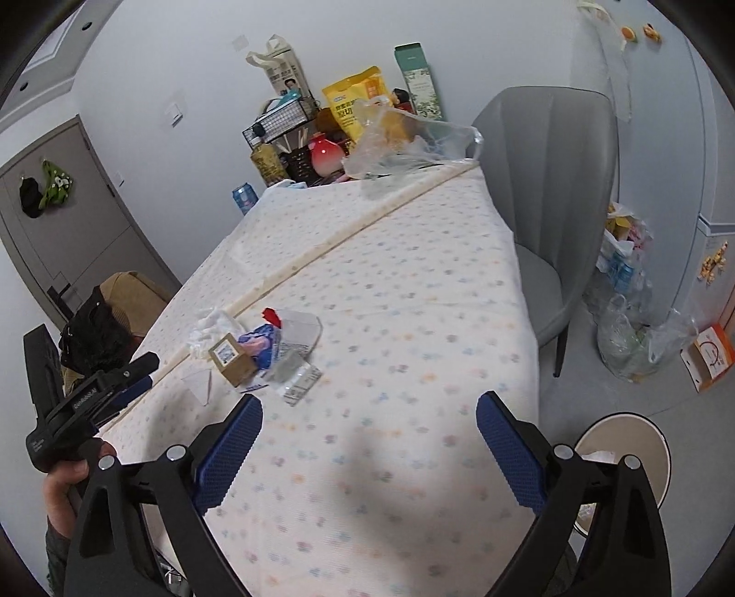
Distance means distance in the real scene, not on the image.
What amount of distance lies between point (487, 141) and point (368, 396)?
75.0 centimetres

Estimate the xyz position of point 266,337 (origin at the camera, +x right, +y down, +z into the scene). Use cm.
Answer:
(-10.8, 2.4, 28.7)

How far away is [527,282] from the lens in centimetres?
61.2

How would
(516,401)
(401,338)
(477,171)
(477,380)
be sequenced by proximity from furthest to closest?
(477,171) > (401,338) > (477,380) > (516,401)

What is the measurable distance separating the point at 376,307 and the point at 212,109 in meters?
1.242

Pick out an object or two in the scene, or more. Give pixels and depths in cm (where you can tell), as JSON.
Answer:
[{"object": "round bin", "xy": [643, 441]}, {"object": "clear plastic bag", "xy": [404, 138]}, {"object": "box", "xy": [232, 356], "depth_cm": 23.9}, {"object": "grey chair", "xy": [551, 193], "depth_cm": 52.6}]

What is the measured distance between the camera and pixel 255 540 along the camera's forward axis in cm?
14.8

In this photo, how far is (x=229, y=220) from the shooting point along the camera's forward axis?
1.268m

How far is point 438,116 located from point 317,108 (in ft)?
1.423

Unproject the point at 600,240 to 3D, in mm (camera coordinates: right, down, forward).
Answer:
(443, -141, 388)

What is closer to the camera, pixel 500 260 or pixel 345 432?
pixel 345 432

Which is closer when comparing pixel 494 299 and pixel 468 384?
pixel 468 384

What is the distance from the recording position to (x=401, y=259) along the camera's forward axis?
1.077ft

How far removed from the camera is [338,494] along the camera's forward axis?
16.3 cm

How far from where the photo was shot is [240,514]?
0.167 metres

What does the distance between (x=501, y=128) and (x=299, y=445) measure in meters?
0.821

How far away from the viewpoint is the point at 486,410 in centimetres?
10.4

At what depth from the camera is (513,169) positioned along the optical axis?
60.8 centimetres
